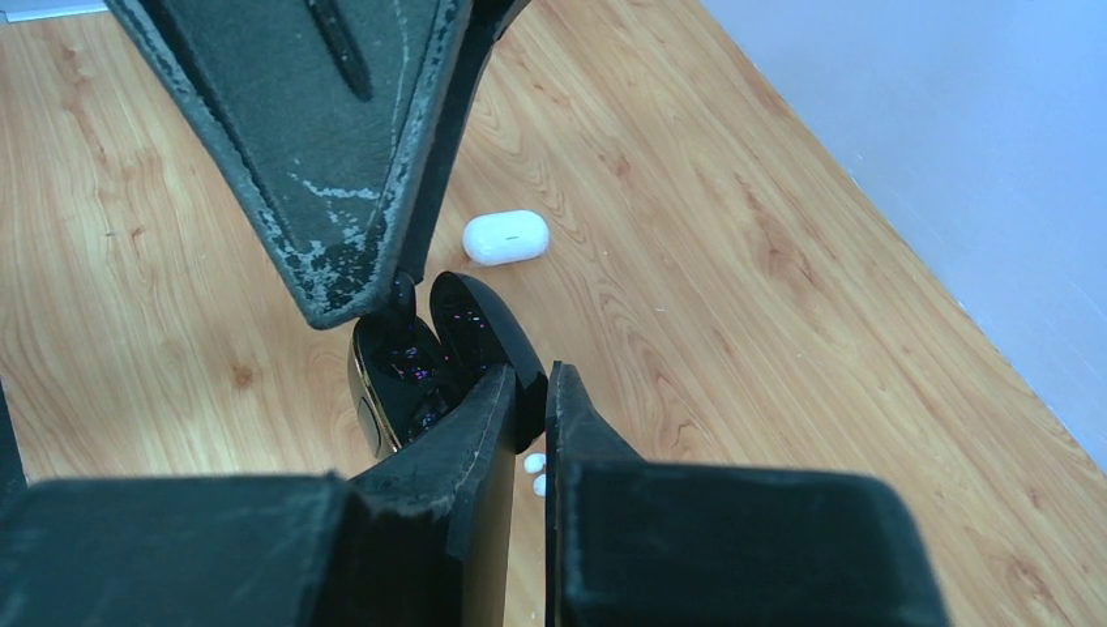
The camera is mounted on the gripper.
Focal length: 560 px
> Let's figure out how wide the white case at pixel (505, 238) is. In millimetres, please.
To grasp the white case at pixel (505, 238), the gripper must open about 40 mm.
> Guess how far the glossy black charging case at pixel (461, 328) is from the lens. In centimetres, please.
Relative to the camera, the glossy black charging case at pixel (461, 328) sits at a depth of 14.8 cm.
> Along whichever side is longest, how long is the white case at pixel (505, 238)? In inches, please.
The longest measurement of the white case at pixel (505, 238) is around 2.6 in.
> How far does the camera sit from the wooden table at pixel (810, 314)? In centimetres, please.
The camera sees the wooden table at pixel (810, 314) at a depth of 48.8 cm.
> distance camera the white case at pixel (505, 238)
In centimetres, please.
Looking through the camera, the white case at pixel (505, 238) is about 42.0 cm away.
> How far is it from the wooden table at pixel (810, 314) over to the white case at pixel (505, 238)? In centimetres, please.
The estimated distance from the white case at pixel (505, 238) to the wooden table at pixel (810, 314) is 27.6 cm.
